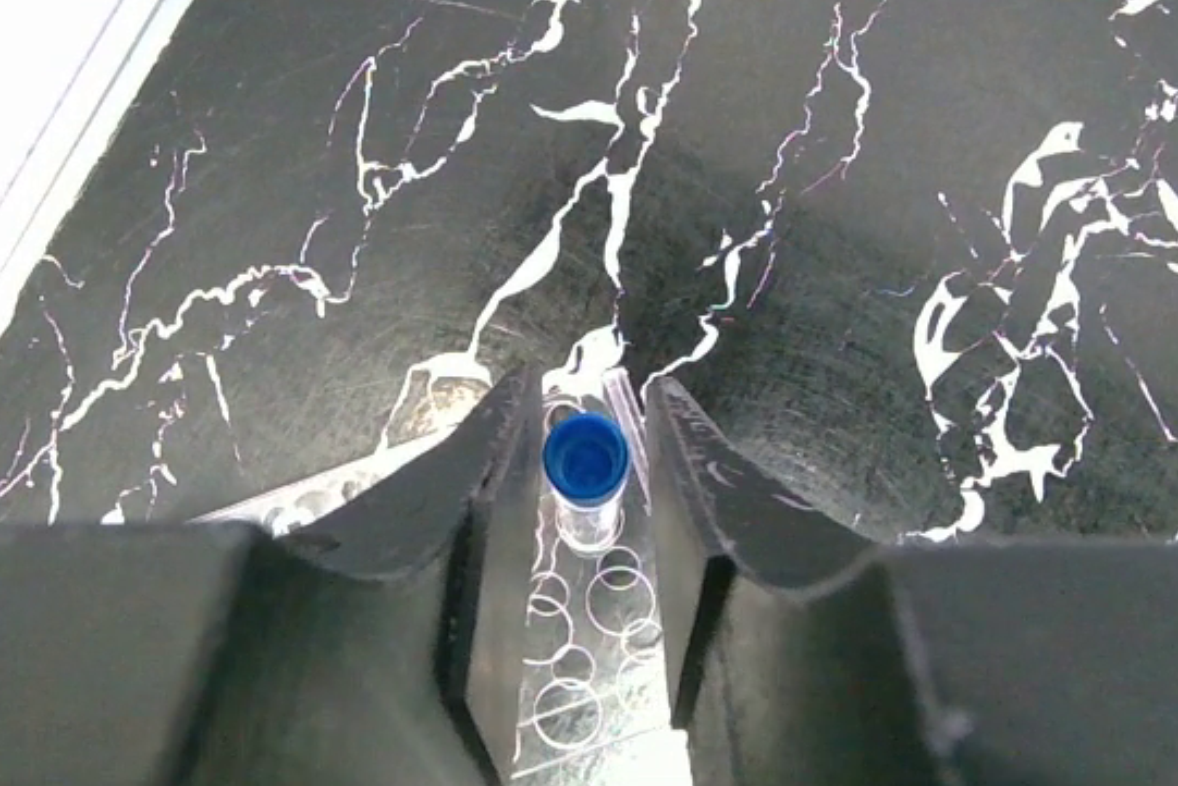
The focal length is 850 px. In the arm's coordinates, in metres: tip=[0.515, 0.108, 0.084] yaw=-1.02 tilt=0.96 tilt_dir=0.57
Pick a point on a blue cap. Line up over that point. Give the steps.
Blue cap: pixel (586, 449)
Going straight down, the gripper lands at: (595, 398)
Gap right in the picture ≈ -0.001 m
Gap up in the picture ≈ -0.008 m
Picture right, in the arm's axes = (cos(yaw), sin(yaw)) = (cos(-1.02), sin(-1.02)) = (0.523, -0.852)
Picture up, in the arm's axes = (-sin(yaw), cos(yaw)) = (0.852, 0.523)
Move = gap right · picture right + gap up · picture up = -0.001 · (0.523, -0.852) + (-0.008) · (0.852, 0.523) = (-0.007, -0.003) m
Goal = tip + move = (0.515, 0.108) + (-0.007, -0.003) = (0.508, 0.105) m
Distance to move = √((-0.007)² + (-0.003)²) = 0.008 m
Lined up to begin with (within 0.02 m)? 0.008 < 0.02, so yes
